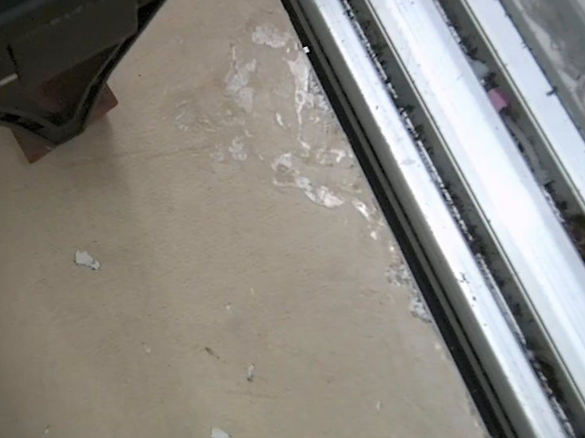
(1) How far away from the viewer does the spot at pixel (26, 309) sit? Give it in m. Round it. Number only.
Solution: 0.19
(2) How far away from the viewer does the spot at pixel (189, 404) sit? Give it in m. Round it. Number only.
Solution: 0.19
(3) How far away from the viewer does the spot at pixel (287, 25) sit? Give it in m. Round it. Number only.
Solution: 0.22
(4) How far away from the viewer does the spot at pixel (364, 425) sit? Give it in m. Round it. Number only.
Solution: 0.20
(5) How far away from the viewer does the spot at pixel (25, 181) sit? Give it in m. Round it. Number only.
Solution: 0.20
